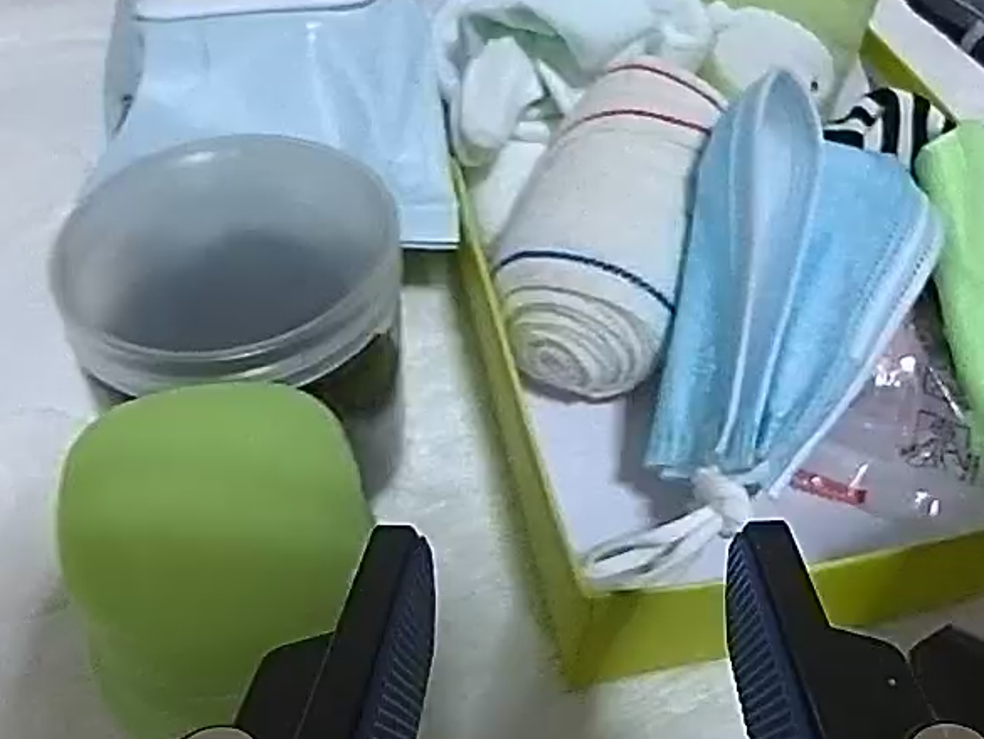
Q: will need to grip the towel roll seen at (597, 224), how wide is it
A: 3.8 centimeters.
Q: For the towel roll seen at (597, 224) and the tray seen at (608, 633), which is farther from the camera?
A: The towel roll.
